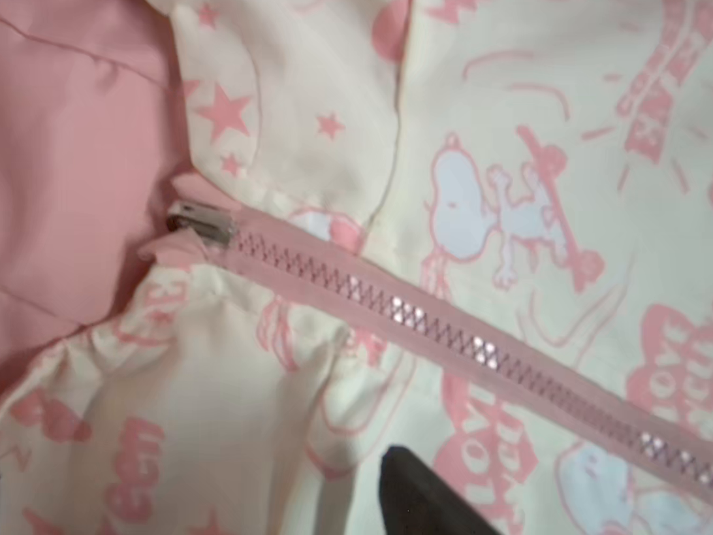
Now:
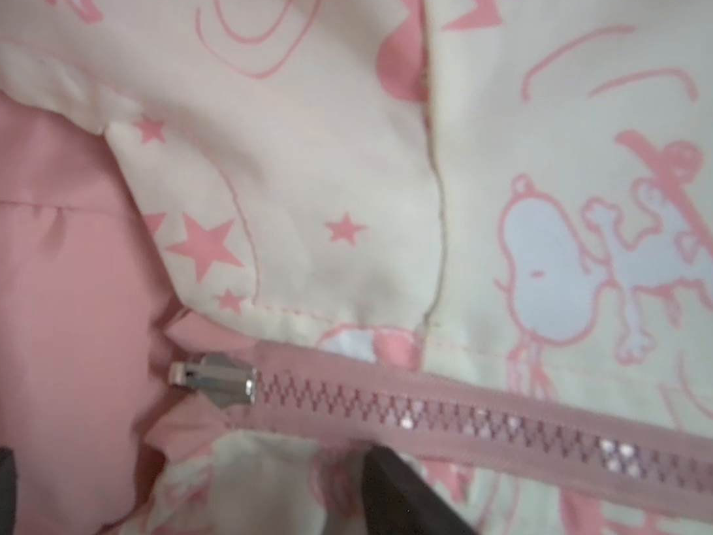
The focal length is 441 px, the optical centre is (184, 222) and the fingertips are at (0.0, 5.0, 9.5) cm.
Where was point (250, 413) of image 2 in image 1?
[225, 255]
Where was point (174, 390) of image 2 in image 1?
[166, 227]
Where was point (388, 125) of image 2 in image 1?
[371, 72]
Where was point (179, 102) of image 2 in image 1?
out of view
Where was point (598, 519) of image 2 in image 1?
[465, 395]
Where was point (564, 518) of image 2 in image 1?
[443, 391]
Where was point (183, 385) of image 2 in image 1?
[178, 216]
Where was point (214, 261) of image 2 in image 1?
[228, 127]
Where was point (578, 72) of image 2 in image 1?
[499, 74]
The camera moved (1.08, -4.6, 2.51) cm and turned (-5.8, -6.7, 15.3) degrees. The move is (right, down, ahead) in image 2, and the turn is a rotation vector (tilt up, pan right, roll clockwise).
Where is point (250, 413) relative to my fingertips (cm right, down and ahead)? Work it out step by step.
Match in image 1: (225, 255)
Lens distortion: small
Corrected for the turn = (225, 255) rotated by (5.8, 6.7, -15.3) degrees = (279, 192)
Disparity in y = 192 - 413 = -221 px
Pixels from centre = 192 - 222 = -30 px
Depth = (focal length × move down - pixels from centre × move ahead) / disparity = (441 × (-4.6) - (-30) × 2.51) / (-221) = (-2028.6 - (-75.3)) / (-221) = -1953.3 / (-221) = 8.8 cm
Right of the camera ≈ 1.3 cm
Down from the camera ≈ 3.6 cm
From the fingertips = (right, down, depth) - fingertips = (1.3, 3.6, 8.8) - (0.0, 5.0, 9.5) = (1.3, -1.4, -0.7) cm
Would the fingertips close on that exact spot? maybe
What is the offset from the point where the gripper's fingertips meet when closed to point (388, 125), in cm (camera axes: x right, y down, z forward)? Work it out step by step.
Match in image 1: (371, 72)
Lens distortion: small
Corrected for the turn = (371, 72) rotated by (5.8, 6.7, -15.3) degrees = (387, -46)
Disparity in y = -46 - 125 = -171 px
Pixels from centre = -46 - 222 = -268 px
Depth = (focal length × move down - pixels from centre × move ahead) / disparity = (441 × (-4.6) - (-268) × 2.51) / (-171) = (-2028.6 - (-672.68)) / (-171) = -1355.92 / (-171) = 7.9 cm
Right of the camera = (x - centre x) × depth / focal length = (388 - 184) × 7.9 / 441 = 3.7 cm
Down from the camera = (y - centre y) × depth / focal length = (125 - 222) × 7.9 / 441 = -1.7 cm
From the fingertips = (right, down, depth) - fingertips = (3.7, -1.7, 7.9) - (0.0, 5.0, 9.5) = (3.7, -6.7, -1.6) cm
Would the fingertips close on that exact spot? no
